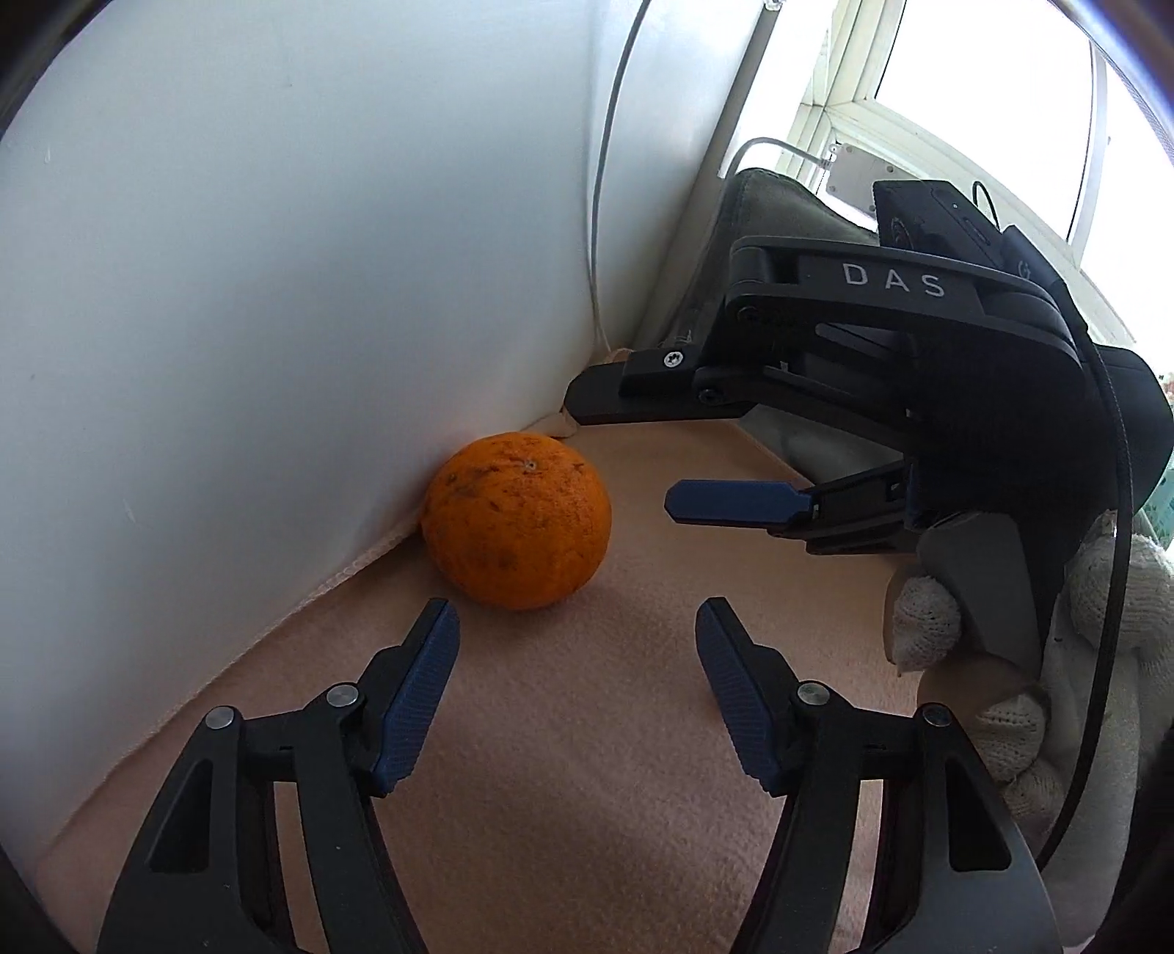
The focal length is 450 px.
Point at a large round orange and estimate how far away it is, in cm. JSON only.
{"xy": [515, 525], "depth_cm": 14.6}
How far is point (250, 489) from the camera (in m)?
0.089
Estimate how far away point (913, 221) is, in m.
0.092
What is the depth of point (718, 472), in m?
0.284
